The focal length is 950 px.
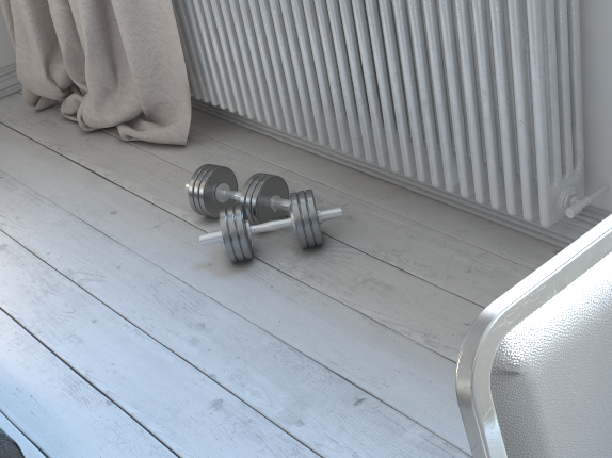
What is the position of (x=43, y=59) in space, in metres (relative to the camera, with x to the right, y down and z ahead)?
(-0.79, -0.51, 2.96)

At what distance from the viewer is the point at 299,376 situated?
1773 mm

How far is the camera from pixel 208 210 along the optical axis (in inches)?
91.0

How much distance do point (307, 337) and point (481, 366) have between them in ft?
4.47

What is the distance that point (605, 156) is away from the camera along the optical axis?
1837 millimetres

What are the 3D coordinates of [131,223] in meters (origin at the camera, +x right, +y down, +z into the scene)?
(-0.44, -0.01, 2.43)

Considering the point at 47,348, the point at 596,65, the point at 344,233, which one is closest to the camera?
the point at 596,65

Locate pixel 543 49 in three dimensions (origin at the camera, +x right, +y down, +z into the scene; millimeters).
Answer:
(430, -326, 1694)

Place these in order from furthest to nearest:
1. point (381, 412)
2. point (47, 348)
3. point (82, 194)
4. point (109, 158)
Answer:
1. point (109, 158)
2. point (82, 194)
3. point (47, 348)
4. point (381, 412)

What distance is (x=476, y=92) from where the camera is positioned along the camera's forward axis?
6.07 ft

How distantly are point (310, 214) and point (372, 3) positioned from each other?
47 centimetres

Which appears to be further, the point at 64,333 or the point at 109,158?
the point at 109,158

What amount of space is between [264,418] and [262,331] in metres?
0.26

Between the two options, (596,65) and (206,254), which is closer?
(596,65)

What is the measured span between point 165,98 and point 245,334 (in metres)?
1.06

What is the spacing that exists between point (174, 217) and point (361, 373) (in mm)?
843

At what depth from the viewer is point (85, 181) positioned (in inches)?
106

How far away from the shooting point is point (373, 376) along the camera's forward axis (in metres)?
1.73

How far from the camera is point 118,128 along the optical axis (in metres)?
2.86

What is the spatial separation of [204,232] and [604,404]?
179cm

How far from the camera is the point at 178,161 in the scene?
106 inches

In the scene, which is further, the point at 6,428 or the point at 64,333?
the point at 64,333

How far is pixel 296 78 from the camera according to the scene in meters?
2.30
